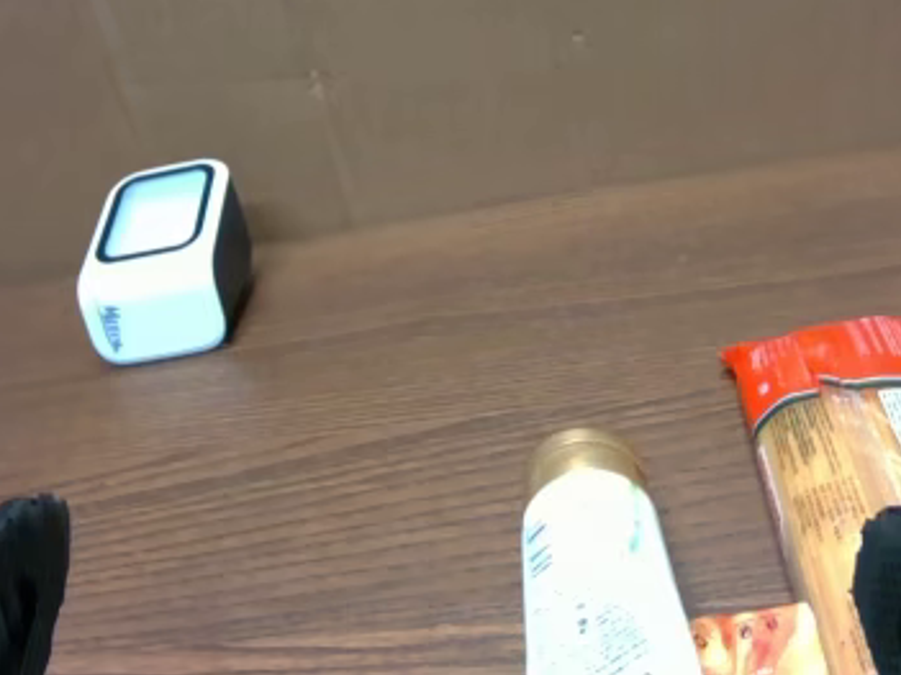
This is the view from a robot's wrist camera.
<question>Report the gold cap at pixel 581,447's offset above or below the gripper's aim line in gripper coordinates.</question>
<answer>0.122 metres down</answer>
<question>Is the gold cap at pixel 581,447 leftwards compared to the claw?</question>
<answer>no</answer>
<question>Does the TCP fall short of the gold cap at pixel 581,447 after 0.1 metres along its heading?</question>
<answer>yes</answer>
